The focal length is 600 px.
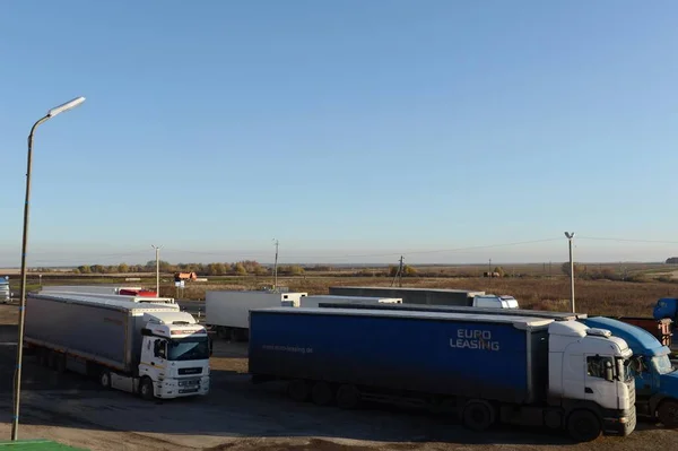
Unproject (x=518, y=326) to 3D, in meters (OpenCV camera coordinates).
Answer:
(5.68, 3.19, 19.06)

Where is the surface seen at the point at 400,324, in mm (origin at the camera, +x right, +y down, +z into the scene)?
(2204, 3559, 21531)

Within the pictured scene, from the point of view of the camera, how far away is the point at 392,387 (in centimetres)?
2138

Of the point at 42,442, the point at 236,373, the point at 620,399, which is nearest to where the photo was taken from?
the point at 42,442

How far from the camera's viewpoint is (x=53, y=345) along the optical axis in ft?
101

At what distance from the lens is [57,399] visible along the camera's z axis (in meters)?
23.8

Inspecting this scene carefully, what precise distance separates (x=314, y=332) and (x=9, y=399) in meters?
12.2

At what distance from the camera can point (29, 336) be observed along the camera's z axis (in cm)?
3366

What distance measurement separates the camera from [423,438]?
18641mm

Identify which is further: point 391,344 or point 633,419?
point 391,344

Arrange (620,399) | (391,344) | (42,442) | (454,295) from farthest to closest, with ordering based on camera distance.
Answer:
(454,295) > (391,344) > (620,399) > (42,442)

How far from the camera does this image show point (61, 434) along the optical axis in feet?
60.2

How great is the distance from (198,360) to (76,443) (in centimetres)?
682

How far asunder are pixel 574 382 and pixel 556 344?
4.09 ft

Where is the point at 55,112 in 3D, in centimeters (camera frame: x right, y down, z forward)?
(-701, -280, 1490)

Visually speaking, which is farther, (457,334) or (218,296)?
(218,296)

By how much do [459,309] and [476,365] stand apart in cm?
566

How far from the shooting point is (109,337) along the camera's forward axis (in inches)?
1030

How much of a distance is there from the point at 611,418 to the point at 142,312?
18.1 meters

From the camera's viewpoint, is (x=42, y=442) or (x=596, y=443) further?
(x=596, y=443)

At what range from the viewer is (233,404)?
2327 cm

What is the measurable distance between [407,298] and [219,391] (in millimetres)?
17508

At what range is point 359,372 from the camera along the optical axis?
72.6ft
